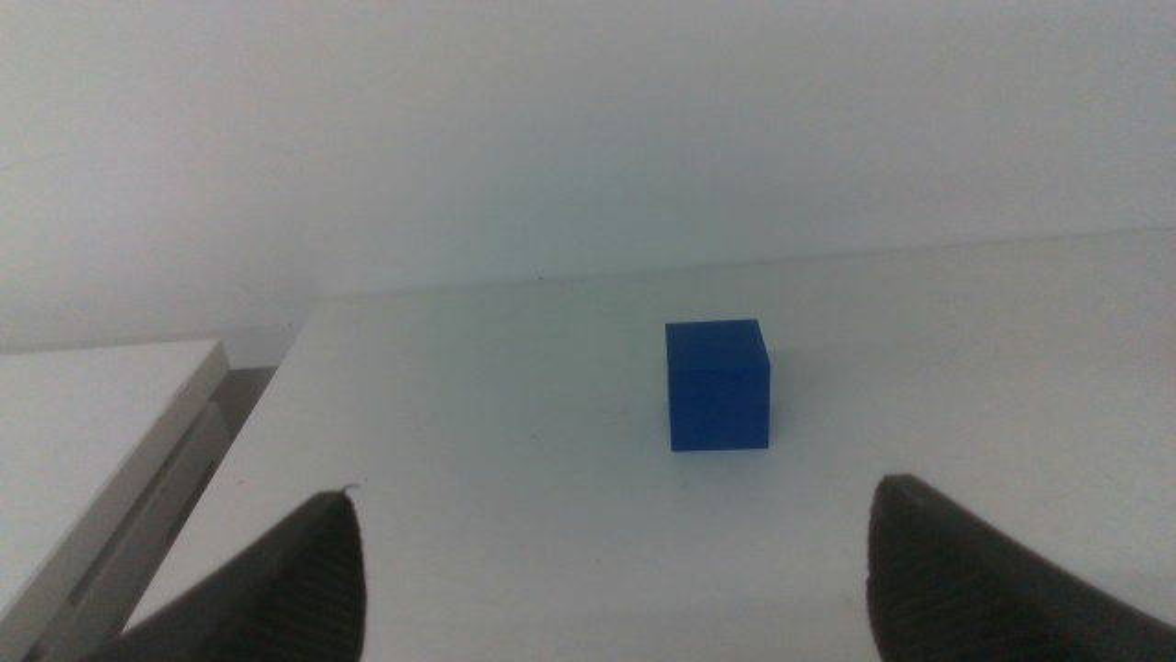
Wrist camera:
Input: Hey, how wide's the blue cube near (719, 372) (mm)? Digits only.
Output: 48
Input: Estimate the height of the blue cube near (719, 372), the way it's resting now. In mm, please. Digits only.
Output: 54
